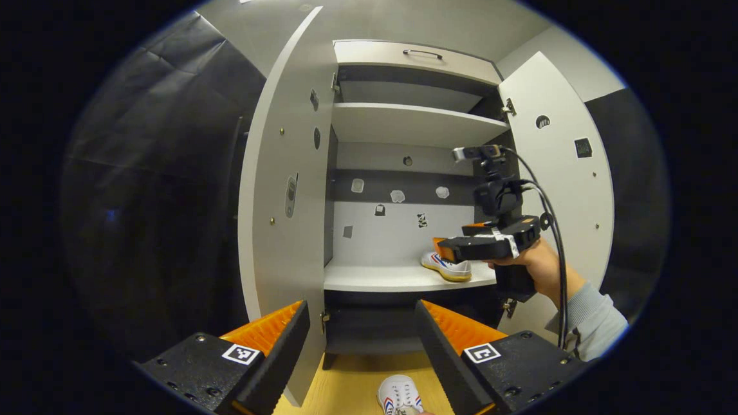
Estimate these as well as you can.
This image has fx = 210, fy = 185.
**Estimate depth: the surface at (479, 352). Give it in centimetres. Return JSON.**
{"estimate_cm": 6.2}

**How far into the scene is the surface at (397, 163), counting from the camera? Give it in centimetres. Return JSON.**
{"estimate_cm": 62.0}

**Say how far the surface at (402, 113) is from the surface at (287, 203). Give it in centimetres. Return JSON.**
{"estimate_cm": 38.0}

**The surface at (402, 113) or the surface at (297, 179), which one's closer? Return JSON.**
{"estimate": "surface at (297, 179)"}

